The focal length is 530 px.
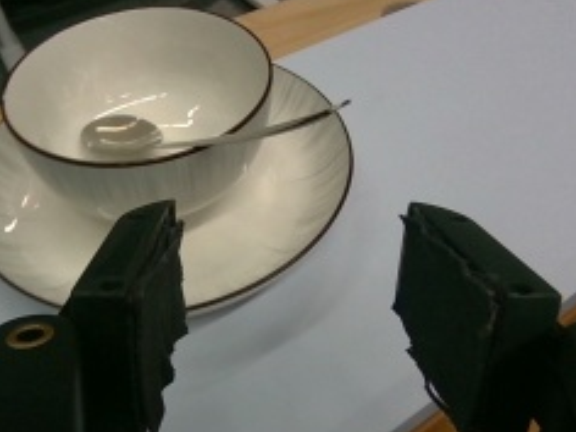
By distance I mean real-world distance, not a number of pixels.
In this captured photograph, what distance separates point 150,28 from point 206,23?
0.096ft

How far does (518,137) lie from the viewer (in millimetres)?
310

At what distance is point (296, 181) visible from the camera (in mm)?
267

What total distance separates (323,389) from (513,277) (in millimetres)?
141

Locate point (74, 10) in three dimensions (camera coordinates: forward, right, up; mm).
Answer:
(1674, -695, 666)

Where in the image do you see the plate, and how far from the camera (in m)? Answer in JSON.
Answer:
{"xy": [279, 220], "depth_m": 0.252}

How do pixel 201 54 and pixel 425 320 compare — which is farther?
pixel 201 54

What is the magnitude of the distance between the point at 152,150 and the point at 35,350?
19.9 cm

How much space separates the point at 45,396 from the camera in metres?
0.058

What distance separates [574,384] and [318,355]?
155mm

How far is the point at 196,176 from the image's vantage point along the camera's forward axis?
0.201 m

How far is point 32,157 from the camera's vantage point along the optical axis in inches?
7.65

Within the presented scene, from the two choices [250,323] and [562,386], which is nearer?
[562,386]

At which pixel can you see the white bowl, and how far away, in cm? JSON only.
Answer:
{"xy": [140, 101], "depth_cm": 26.7}

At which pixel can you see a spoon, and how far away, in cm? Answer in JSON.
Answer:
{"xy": [123, 135], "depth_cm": 25.5}

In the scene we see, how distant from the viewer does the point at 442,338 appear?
91mm

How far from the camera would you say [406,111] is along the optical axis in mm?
324

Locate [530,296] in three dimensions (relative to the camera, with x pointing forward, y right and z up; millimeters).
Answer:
(75, 33, -11)

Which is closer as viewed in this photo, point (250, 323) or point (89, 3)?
point (250, 323)

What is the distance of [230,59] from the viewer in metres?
0.252
